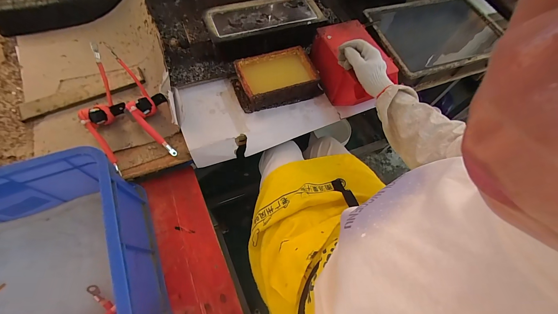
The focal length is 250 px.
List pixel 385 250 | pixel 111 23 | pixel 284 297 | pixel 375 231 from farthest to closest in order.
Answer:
pixel 111 23
pixel 284 297
pixel 375 231
pixel 385 250

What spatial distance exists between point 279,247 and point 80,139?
0.563 m

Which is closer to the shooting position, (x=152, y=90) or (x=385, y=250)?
(x=385, y=250)

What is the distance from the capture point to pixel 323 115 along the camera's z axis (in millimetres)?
664

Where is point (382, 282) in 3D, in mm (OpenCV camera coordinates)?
(76, 92, 180)

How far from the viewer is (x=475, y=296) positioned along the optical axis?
0.133 meters

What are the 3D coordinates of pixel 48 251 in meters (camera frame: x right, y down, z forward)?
(-0.501, 0.206, 0.534)

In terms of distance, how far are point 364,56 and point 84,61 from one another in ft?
2.532

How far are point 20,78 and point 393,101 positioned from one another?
38.27 inches

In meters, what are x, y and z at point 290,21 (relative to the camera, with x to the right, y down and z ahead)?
(0.033, -0.384, 0.699)

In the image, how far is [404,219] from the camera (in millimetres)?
222

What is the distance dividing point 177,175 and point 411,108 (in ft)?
1.847

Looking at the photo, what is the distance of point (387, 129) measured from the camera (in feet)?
1.750

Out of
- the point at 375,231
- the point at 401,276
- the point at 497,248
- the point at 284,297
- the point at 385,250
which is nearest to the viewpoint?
the point at 497,248

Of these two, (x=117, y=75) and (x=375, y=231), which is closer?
(x=375, y=231)

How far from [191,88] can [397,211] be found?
603 millimetres

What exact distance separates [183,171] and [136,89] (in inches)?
10.64

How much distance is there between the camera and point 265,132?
2.079 feet

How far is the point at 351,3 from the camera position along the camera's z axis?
867 mm

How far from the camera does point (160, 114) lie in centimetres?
65.1

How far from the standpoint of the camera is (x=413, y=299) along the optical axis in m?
0.155

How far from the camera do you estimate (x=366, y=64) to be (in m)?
0.527
